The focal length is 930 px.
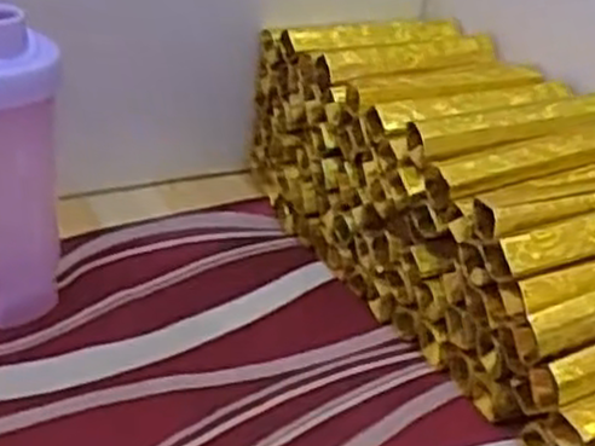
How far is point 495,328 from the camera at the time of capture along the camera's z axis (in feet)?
1.520

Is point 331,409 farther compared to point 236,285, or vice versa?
point 236,285

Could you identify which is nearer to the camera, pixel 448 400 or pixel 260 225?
pixel 448 400

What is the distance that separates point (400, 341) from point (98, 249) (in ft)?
0.651

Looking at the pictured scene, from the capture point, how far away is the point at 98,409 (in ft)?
1.549

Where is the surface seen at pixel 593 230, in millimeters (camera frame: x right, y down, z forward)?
(147, 4, 459)

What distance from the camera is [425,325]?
51.6cm

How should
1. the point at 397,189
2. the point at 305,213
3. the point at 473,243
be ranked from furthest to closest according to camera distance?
the point at 305,213, the point at 397,189, the point at 473,243

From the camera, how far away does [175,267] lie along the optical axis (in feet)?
1.956

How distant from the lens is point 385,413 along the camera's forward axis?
47.3cm

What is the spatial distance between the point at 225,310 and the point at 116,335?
6.2cm

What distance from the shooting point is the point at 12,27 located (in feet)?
1.533

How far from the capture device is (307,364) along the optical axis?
506mm

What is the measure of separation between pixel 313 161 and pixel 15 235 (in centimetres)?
19.1

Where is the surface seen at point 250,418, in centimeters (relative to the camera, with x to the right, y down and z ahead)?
(-2.3, 9.6, 46.8)

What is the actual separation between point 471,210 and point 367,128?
0.095 metres

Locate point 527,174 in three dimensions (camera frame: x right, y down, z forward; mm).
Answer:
(123, -26, 495)

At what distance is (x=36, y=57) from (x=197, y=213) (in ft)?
0.613

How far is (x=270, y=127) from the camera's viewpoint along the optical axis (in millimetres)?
654

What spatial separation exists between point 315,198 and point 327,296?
0.225ft

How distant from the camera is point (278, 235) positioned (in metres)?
0.633

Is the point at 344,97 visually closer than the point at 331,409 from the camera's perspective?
No

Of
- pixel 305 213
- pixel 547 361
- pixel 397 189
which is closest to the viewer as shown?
pixel 547 361
